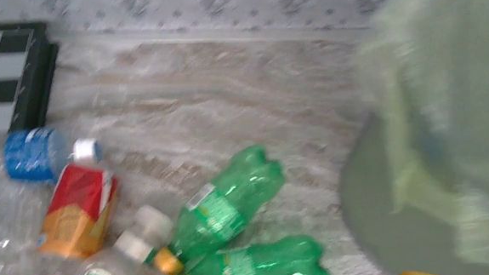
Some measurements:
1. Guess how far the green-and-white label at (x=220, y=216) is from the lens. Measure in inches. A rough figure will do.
13 in
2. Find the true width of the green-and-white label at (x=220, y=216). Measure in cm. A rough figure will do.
3 cm
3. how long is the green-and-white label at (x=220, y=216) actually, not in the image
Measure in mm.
55 mm
